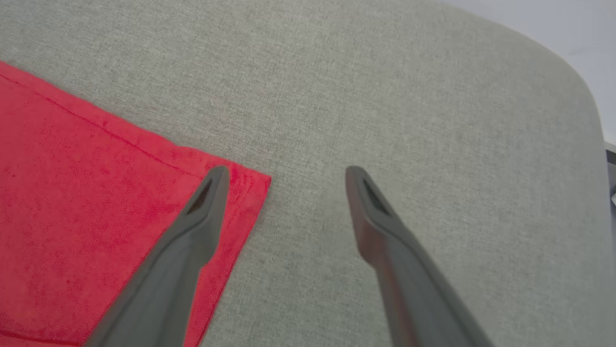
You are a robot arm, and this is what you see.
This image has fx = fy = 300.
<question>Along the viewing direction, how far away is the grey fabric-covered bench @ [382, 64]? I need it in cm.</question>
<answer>24cm</answer>
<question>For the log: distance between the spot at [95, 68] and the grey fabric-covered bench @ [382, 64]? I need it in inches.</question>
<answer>8in</answer>
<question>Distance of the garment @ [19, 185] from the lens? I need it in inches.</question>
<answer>6in</answer>
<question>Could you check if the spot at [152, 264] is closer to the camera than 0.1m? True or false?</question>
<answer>True</answer>
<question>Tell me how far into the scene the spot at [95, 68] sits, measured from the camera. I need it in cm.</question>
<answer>18cm</answer>
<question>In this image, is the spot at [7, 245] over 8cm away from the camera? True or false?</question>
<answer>True</answer>
